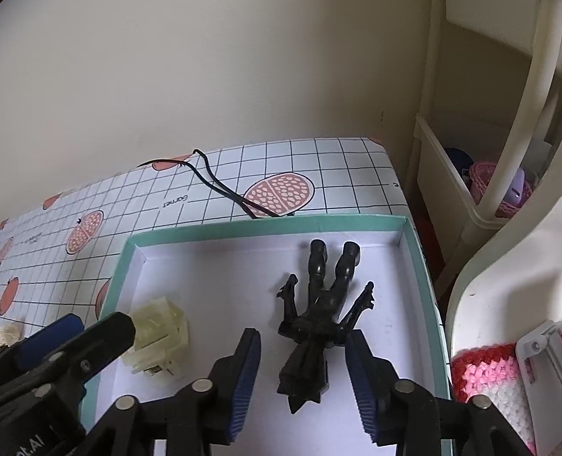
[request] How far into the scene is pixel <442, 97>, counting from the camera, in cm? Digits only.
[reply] 29
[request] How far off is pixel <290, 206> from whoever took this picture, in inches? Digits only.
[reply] 10
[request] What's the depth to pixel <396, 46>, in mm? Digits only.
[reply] 264
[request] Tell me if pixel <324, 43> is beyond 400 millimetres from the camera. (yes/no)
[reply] no
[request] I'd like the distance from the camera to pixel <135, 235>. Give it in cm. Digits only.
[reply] 21
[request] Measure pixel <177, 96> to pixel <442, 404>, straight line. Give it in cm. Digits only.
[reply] 43
